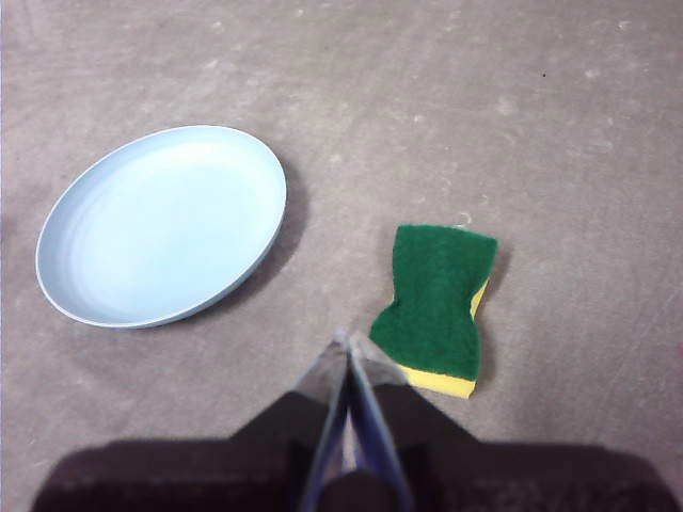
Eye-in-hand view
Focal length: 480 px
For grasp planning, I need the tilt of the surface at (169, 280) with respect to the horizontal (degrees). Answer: 1
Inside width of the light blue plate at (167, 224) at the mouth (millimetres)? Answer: 191
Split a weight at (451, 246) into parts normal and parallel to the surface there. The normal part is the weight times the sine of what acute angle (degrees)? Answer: 80
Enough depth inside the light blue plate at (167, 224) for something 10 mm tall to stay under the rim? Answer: Yep.
